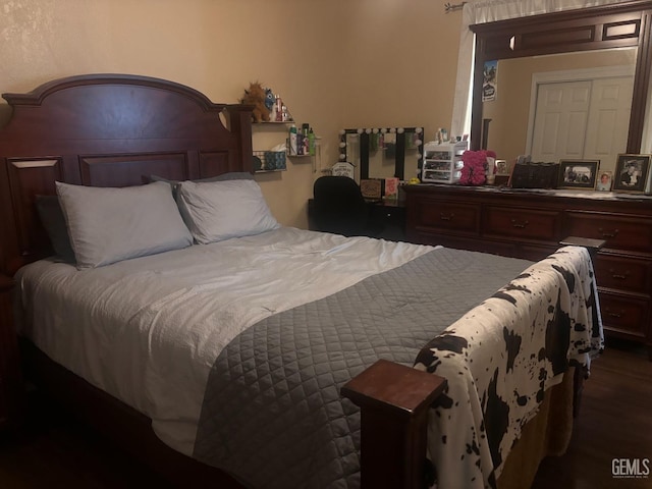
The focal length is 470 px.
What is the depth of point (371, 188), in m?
3.998
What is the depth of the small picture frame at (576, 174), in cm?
310.5
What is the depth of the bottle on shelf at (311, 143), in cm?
380.1
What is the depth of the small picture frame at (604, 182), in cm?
300.8
